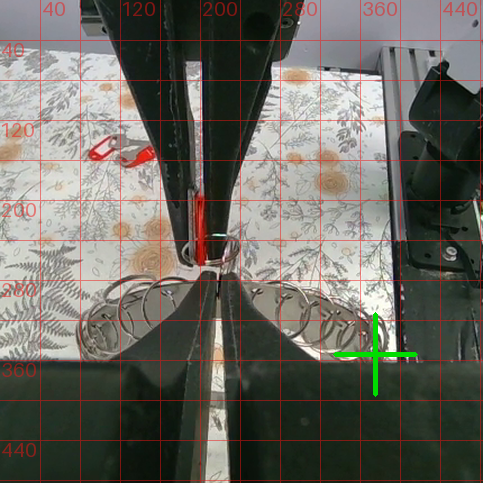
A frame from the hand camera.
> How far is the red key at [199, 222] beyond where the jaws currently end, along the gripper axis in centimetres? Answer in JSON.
{"result_cm": 0.8}
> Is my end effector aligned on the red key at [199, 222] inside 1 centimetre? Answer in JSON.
{"result": false}
